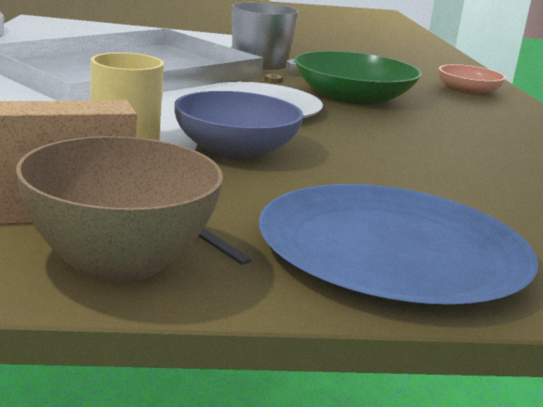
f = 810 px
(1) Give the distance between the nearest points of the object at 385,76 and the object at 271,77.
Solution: 3.4 centimetres
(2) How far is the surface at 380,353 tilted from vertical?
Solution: 0°
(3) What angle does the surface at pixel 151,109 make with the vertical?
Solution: 0°
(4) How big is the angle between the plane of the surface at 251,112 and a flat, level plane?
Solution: 57°
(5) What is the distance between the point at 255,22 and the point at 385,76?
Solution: 20.2 centimetres
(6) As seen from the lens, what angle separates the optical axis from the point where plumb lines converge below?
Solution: 68°
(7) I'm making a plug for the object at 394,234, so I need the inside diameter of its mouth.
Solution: 21.3 centimetres
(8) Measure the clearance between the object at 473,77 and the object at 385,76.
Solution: 7.5 centimetres
